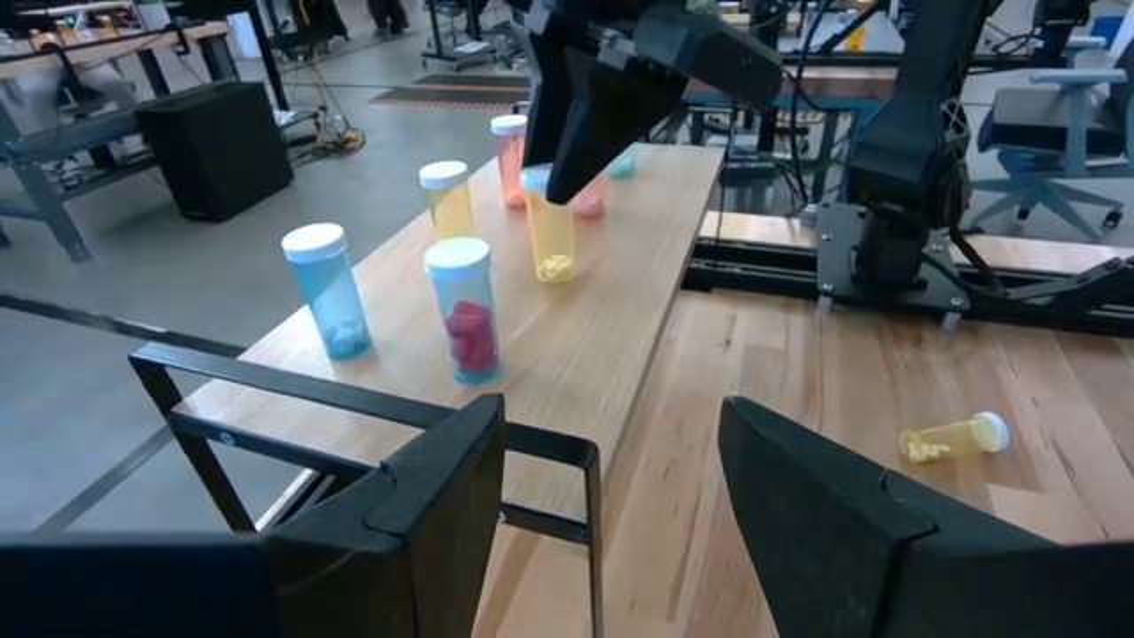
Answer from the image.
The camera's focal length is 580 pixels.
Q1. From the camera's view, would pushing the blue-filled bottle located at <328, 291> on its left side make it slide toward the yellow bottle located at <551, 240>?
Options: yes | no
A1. yes

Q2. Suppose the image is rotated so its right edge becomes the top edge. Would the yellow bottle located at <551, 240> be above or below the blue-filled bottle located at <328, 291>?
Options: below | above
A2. above

